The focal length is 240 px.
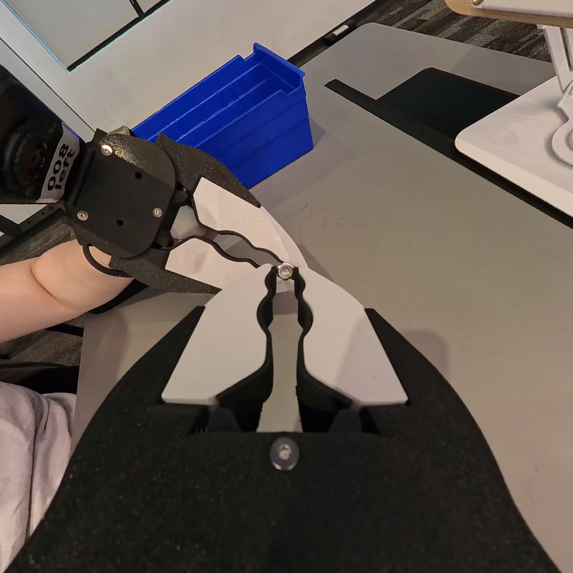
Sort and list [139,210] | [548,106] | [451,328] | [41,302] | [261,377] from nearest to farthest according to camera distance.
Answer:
1. [261,377]
2. [139,210]
3. [451,328]
4. [548,106]
5. [41,302]

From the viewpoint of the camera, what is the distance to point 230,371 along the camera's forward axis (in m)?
0.069

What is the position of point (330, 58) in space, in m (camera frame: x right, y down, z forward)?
(0.095, -0.490, 0.516)

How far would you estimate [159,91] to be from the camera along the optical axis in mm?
2096

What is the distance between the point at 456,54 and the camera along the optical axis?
376mm

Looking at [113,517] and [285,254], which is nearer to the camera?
[113,517]

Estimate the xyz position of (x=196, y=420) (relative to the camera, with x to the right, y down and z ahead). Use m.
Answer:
(-0.022, 0.032, 0.058)

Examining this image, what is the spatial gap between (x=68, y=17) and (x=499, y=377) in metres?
2.974

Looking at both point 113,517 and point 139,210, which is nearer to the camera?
point 113,517

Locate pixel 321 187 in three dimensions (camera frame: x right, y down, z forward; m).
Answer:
(0.050, -0.143, 0.347)

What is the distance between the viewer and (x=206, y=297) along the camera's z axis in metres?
0.329

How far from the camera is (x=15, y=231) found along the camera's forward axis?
1404 millimetres

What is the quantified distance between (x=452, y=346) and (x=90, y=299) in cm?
44.3

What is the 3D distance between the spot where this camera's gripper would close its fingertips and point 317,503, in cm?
11.2

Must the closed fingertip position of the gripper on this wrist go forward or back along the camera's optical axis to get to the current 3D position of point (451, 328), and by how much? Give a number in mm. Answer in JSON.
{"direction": "forward", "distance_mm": 68}

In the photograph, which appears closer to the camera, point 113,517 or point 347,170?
point 113,517

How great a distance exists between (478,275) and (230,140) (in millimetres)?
331

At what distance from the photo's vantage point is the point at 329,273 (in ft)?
0.912

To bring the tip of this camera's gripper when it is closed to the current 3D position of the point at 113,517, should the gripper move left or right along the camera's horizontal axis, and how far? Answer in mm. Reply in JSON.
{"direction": "left", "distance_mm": 28}

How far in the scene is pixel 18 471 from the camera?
271mm

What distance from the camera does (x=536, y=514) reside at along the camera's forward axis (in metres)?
0.149

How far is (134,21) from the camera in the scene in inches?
70.99

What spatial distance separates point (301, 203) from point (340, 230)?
8.0 cm

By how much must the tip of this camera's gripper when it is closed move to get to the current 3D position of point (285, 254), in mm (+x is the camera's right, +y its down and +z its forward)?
(0, -12, 21)

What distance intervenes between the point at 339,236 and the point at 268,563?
0.948 ft

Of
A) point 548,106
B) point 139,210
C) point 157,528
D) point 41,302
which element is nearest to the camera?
point 157,528

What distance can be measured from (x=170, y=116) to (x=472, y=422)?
0.580 metres
